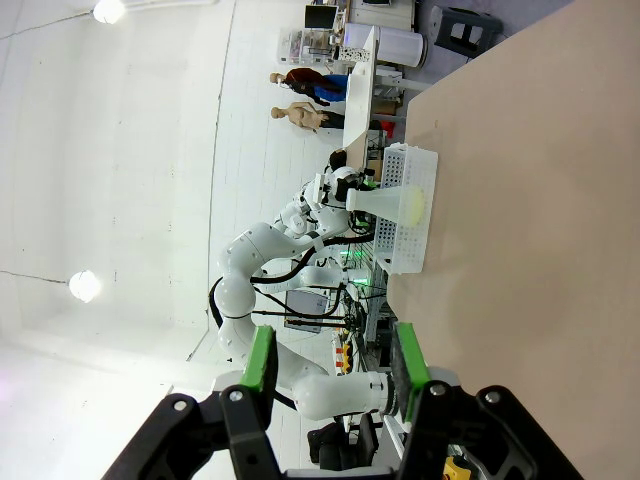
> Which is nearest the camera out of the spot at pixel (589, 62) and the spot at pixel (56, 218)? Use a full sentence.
The spot at pixel (589, 62) and the spot at pixel (56, 218) differ in depth, and the closer of them is the spot at pixel (589, 62).
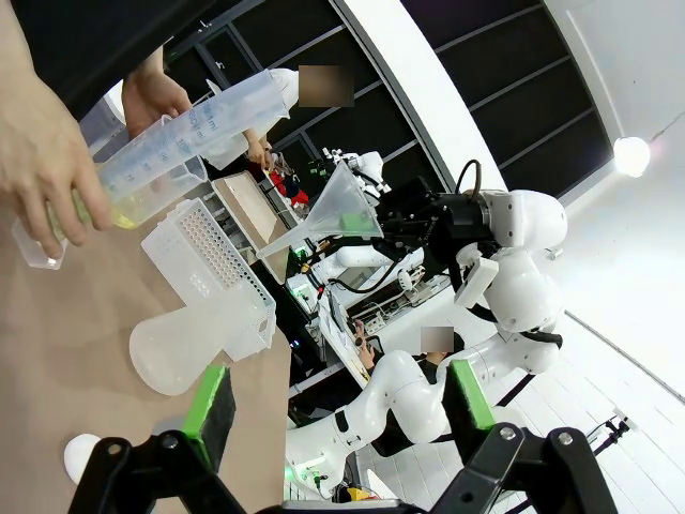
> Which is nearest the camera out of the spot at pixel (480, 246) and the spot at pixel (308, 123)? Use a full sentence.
The spot at pixel (480, 246) and the spot at pixel (308, 123) differ in depth, and the closer of them is the spot at pixel (480, 246).
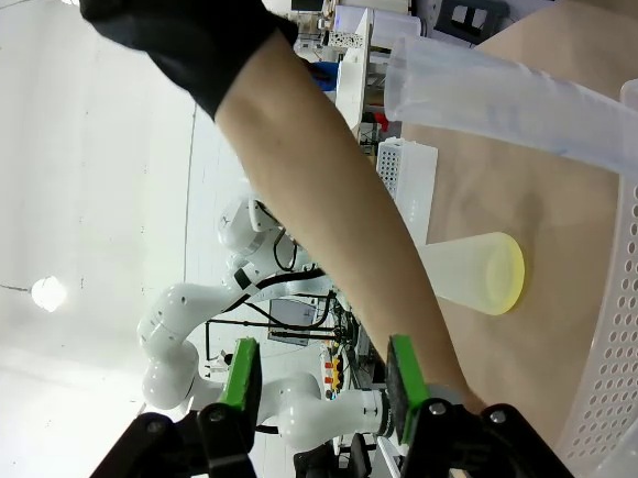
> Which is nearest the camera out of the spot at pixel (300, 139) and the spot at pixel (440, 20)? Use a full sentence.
The spot at pixel (300, 139) and the spot at pixel (440, 20) differ in depth, and the closer of them is the spot at pixel (300, 139).
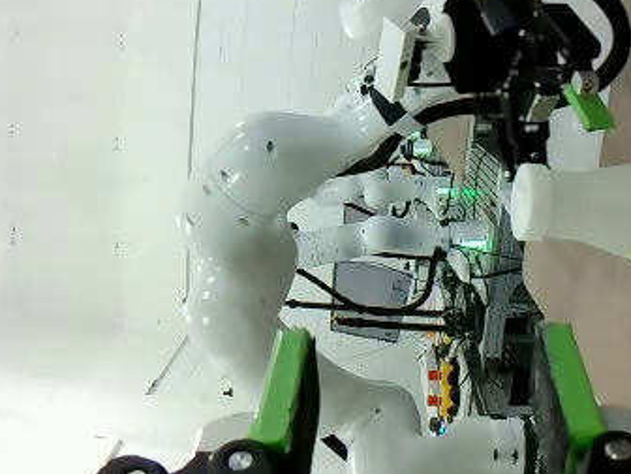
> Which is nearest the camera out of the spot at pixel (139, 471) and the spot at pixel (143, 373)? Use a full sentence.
The spot at pixel (139, 471) and the spot at pixel (143, 373) differ in depth, and the closer of them is the spot at pixel (139, 471).
